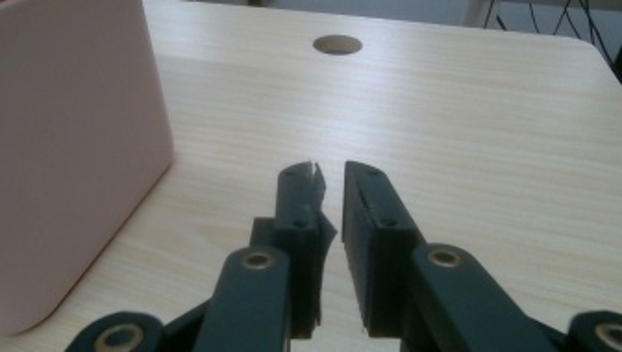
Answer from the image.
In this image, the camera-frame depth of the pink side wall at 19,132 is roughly 14.4 cm.
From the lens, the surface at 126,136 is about 20.6 cm away.
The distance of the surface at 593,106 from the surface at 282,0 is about 191.8 cm.
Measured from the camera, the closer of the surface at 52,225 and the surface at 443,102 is the surface at 52,225.
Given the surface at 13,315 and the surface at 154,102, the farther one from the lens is the surface at 154,102.
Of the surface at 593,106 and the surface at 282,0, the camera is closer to the surface at 593,106.
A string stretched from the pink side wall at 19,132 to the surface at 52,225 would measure 4.6 cm.
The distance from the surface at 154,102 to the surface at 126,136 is 2.9 cm.
